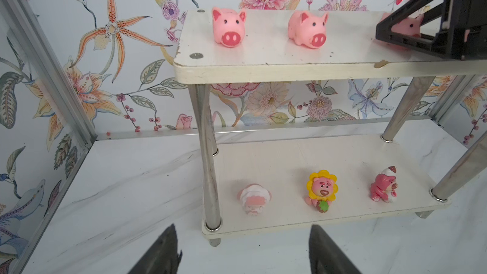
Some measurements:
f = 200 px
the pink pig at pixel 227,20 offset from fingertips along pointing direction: 143mm
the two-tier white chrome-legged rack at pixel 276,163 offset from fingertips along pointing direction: 308mm
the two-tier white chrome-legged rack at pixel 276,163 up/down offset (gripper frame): Down: 198mm
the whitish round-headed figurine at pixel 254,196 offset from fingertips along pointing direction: 187mm
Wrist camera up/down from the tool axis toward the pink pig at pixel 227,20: Up
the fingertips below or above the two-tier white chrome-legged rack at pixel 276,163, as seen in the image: Below
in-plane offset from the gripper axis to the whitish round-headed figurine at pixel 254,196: Right: 16mm, then down: 168mm
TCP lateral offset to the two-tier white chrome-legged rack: Right: 72mm
